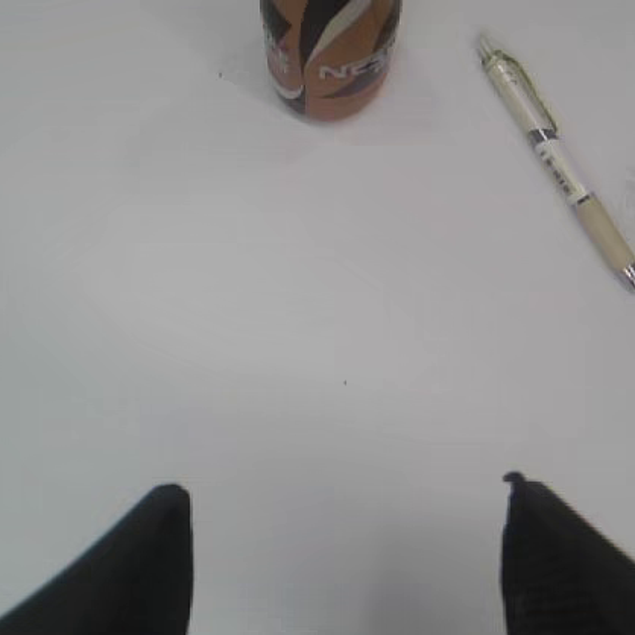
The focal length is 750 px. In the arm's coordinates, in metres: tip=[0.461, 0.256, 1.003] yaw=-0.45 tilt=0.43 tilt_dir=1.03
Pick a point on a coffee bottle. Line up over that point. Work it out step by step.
Coffee bottle: at (331, 53)
Where the gripper would land: (321, 438)
Offset right in the image ≈ 0.001 m
Offset up in the image ≈ 0.155 m
Image right, in the arm's axes = (cos(yaw), sin(yaw)) = (cos(-0.45), sin(-0.45)) = (0.900, -0.435)
Image up, in the arm's axes = (-sin(yaw), cos(yaw)) = (0.435, 0.900)
Move = offset right × image right + offset up × image up = 0.001 × (0.900, -0.435) + 0.155 × (0.435, 0.900) = (0.068, 0.139) m
Target = tip + move = (0.461, 0.256) + (0.068, 0.139) = (0.529, 0.395) m
Distance to move = √(0.068² + 0.139²) = 0.155 m
Lined up before the move (within 0.02 m)? 0.155 ≥ 0.02, so no
